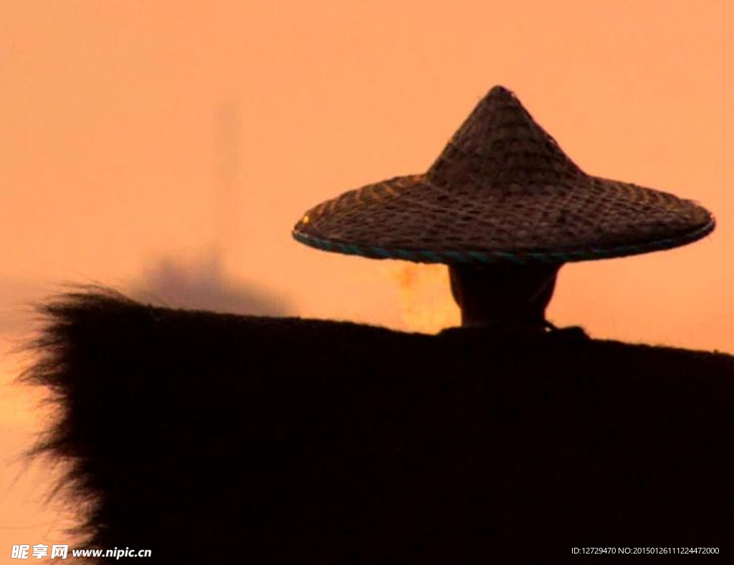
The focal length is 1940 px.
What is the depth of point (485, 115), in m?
2.714
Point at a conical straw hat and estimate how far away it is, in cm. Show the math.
Location: (501, 204)
Opposite edges: (296, 224), (709, 213)
Apparent span = sqrt((709 - 296)^2 + (224 - 213)^2) = 413 px
Actual span: about 56.0 cm
Depth = focal length * actual span / apparent span = 1940 * 56.0 / 413 = 263.1 cm
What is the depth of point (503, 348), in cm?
253.7
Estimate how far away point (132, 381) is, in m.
2.607
